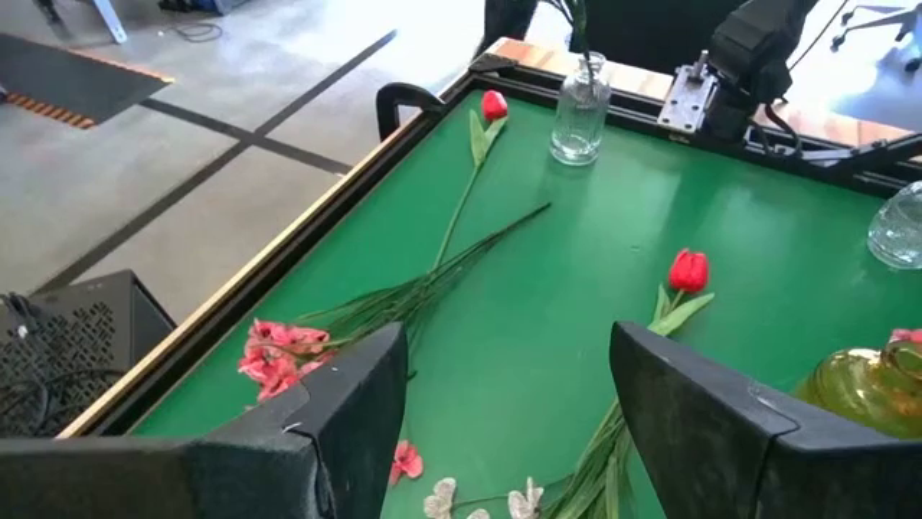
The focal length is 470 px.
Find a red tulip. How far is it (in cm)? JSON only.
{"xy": [689, 265], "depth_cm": 45.3}
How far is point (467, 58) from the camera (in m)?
2.624
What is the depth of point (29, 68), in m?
2.511
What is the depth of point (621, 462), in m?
0.354
